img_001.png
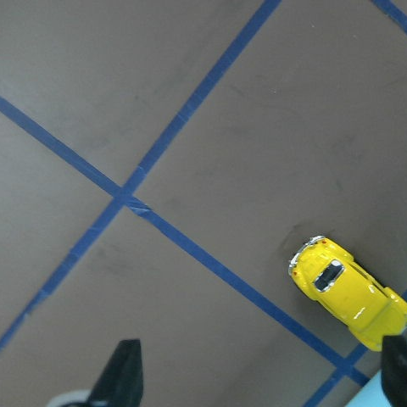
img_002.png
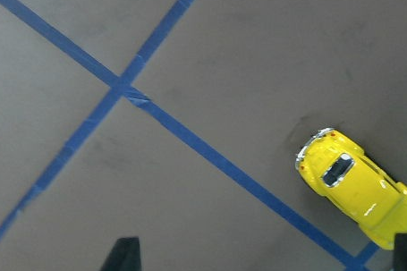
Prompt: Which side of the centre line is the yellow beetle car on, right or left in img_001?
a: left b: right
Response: b: right

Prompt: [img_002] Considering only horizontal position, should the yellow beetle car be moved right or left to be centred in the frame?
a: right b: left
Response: b: left

